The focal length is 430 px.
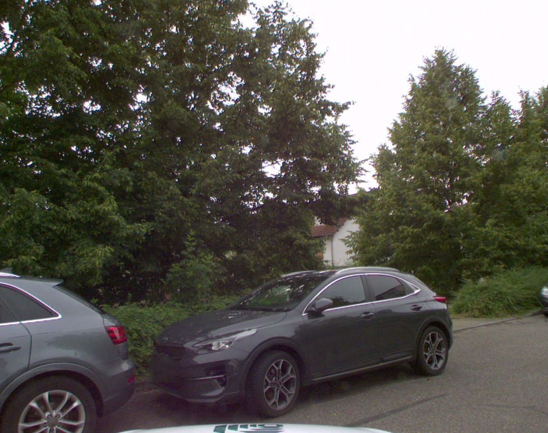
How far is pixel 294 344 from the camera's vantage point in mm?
4528

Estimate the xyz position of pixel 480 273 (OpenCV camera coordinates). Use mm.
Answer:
(7296, 2066, 15726)

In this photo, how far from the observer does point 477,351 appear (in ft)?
23.9

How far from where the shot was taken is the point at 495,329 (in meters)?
9.91

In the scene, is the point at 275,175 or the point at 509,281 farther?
the point at 509,281

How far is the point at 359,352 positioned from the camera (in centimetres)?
499

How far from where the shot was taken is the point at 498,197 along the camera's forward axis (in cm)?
1689

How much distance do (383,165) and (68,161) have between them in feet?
45.0

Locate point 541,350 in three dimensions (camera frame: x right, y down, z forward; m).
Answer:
(4.38, 2.20, 7.21)

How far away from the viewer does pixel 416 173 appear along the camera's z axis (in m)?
17.1

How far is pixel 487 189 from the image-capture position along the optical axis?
1716cm

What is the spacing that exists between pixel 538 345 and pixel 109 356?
741 centimetres

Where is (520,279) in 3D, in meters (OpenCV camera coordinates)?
(7.57, 1.97, 13.72)

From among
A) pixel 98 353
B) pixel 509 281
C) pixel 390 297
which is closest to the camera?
pixel 98 353

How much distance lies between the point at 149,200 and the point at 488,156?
594 inches

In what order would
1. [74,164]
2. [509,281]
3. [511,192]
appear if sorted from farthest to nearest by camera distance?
[511,192], [509,281], [74,164]

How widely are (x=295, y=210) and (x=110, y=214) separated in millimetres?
4475

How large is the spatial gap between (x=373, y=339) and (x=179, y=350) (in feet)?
7.33

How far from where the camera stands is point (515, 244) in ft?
52.6

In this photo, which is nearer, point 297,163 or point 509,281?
point 297,163

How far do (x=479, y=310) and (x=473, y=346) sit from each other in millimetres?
5303

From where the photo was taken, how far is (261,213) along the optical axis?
11.8 m
